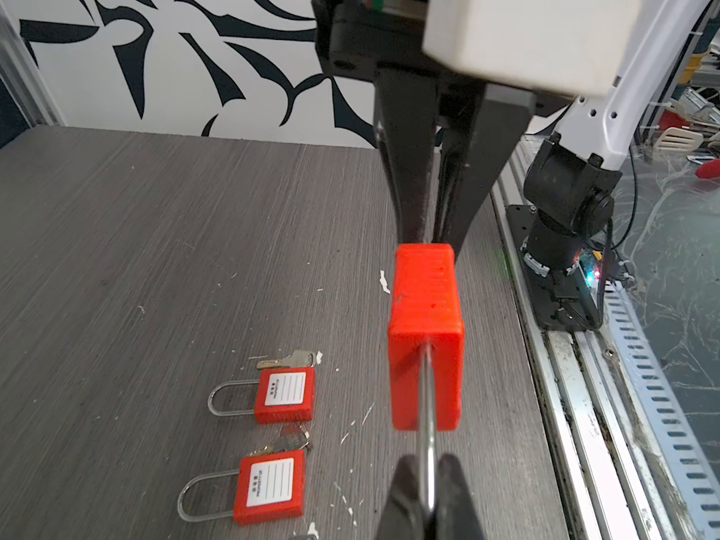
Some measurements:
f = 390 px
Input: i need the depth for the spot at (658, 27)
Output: 11.3 in
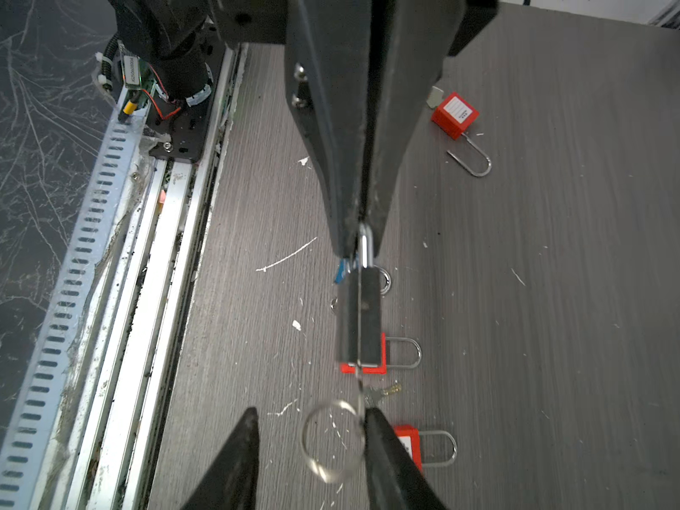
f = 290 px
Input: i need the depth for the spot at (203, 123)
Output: 13.4 in
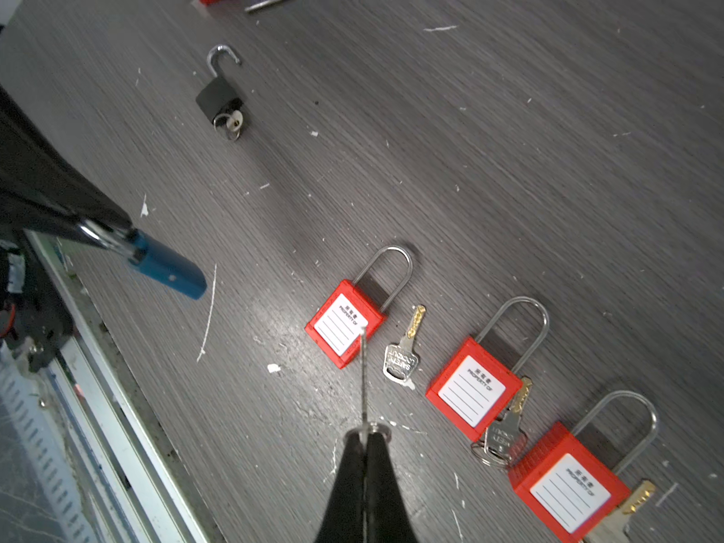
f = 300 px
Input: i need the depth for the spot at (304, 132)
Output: 9.8 in
